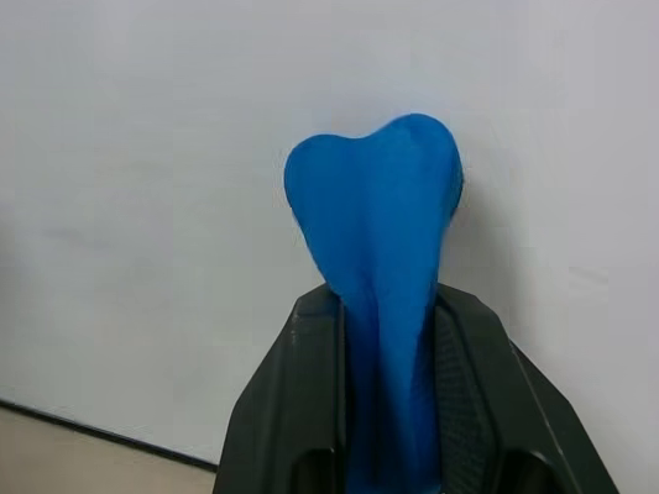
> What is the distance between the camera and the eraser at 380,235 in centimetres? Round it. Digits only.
9
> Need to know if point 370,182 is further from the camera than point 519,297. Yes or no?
No
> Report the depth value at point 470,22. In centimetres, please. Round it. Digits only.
11
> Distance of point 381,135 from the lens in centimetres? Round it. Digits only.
10
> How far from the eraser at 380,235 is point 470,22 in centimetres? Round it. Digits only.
6
